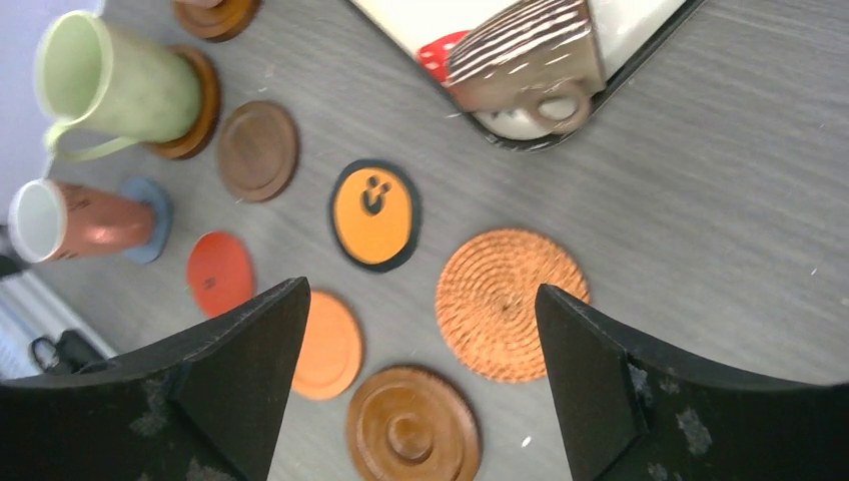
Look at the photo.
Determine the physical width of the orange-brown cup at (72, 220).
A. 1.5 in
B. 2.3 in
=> B
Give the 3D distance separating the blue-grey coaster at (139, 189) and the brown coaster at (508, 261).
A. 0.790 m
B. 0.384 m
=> B
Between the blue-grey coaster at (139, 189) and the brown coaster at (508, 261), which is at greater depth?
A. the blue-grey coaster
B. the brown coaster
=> A
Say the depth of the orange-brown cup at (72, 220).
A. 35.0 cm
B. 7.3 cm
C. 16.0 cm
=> A
